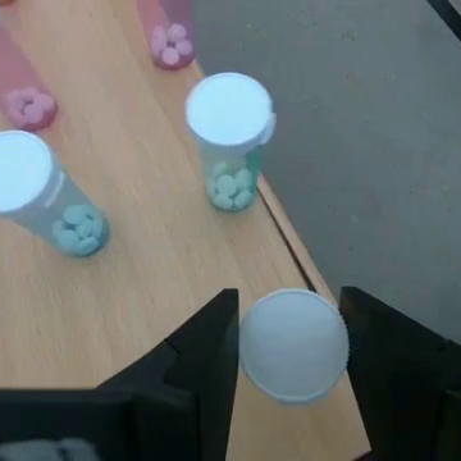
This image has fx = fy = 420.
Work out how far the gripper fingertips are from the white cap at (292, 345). 0.5 in
